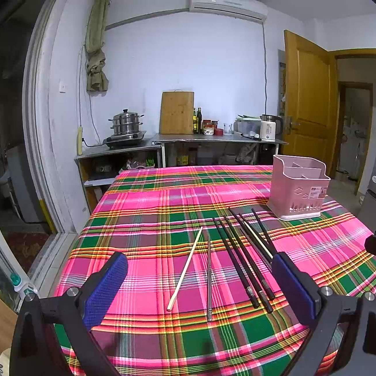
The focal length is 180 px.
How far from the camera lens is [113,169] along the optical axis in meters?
1.459

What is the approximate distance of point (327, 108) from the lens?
140.6cm

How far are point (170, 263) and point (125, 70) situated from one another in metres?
1.875

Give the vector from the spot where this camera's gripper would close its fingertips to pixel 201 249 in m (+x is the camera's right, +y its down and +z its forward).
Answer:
(0.015, 0.069, 0.188)

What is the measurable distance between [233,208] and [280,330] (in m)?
0.322

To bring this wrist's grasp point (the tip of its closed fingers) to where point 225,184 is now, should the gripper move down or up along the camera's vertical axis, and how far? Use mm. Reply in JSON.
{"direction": "up", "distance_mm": 58}

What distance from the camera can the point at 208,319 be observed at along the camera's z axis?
18.6 cm

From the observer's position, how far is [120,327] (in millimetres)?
170

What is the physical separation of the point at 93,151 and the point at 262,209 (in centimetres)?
141.6

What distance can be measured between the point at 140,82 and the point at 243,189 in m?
1.607

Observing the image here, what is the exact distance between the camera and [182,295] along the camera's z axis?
0.225 metres

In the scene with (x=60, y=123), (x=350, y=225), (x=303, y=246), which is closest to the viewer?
(x=303, y=246)

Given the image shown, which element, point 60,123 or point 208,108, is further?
point 208,108

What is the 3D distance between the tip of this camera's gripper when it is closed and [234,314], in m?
0.149

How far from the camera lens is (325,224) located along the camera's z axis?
1.153ft

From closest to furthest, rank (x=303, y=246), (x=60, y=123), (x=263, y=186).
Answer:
(x=303, y=246), (x=263, y=186), (x=60, y=123)

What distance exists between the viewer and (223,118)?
1749 mm

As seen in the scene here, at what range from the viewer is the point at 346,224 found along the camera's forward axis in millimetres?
338

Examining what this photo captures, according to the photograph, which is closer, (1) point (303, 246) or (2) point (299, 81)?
(1) point (303, 246)

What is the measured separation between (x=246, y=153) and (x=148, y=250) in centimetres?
162.0

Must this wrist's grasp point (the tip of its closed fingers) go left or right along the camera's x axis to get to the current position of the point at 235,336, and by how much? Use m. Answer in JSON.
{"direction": "right", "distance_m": 0.048}

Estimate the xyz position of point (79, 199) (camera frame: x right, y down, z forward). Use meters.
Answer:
(-0.947, 0.080, 1.342)

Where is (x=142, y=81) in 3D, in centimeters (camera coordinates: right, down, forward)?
(-47.7, -108.6, 152.4)

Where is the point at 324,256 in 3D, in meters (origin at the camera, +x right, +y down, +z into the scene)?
(0.271, 0.133, 0.258)

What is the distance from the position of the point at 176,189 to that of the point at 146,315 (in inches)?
15.60

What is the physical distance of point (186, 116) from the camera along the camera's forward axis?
164.5cm

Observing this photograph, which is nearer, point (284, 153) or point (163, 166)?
point (163, 166)
